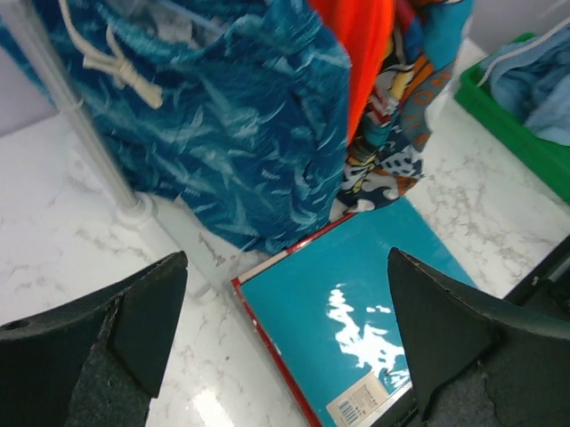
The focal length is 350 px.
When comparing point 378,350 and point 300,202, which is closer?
point 300,202

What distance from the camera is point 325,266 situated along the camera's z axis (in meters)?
0.52

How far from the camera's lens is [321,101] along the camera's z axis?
287mm

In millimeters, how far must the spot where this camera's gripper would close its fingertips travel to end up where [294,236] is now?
340

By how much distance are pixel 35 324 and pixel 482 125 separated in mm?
800

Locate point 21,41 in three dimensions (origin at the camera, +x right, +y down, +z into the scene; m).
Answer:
(-0.202, -0.131, 0.261)

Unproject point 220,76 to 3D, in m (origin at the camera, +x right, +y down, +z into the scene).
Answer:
(-0.064, -0.127, 0.320)

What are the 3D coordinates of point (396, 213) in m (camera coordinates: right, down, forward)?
(0.173, -0.002, 0.567)

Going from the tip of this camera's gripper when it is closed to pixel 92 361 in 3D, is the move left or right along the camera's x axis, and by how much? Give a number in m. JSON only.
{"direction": "left", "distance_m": 0.043}

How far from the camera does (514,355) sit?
0.212 feet

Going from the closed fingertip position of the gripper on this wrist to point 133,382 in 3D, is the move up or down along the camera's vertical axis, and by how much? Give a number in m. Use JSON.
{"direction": "down", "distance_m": 0.029}

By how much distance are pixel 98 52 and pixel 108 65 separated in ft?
0.04

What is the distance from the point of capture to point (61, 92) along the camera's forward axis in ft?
1.02

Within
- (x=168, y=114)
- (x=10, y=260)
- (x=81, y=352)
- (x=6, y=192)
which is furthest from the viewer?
(x=6, y=192)

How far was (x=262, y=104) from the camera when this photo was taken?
0.34 metres

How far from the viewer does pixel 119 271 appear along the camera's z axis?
518 mm

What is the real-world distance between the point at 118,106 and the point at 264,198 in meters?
0.21

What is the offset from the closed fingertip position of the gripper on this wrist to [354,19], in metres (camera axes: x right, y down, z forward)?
(0.044, -0.150, 0.083)

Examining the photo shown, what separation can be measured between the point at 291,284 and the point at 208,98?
0.28 metres

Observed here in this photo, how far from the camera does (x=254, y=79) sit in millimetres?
317

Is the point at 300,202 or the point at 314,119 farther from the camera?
the point at 300,202

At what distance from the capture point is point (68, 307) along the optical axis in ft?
0.29

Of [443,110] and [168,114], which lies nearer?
[168,114]

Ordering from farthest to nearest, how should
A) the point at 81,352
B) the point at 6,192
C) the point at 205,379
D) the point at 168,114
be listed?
the point at 6,192
the point at 205,379
the point at 168,114
the point at 81,352

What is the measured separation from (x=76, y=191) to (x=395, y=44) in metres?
0.52

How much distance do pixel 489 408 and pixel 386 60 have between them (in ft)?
1.02

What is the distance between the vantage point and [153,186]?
1.875ft
